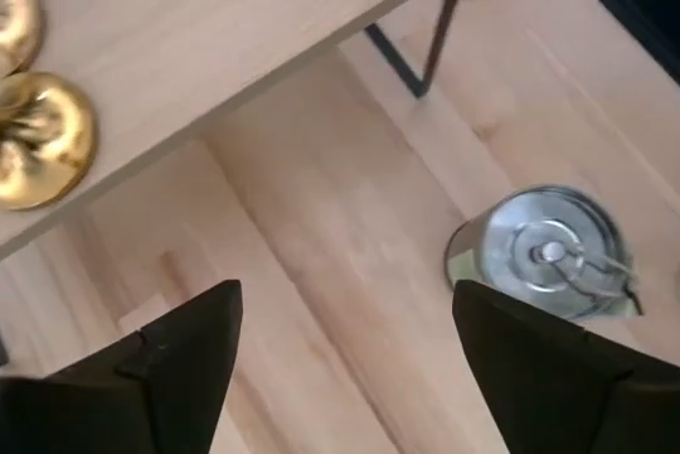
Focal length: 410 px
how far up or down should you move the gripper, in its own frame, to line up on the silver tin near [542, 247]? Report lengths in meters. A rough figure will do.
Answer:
0.03 meters down
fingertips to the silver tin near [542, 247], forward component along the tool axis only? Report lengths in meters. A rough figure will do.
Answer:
0.11 meters
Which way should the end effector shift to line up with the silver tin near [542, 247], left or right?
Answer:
right
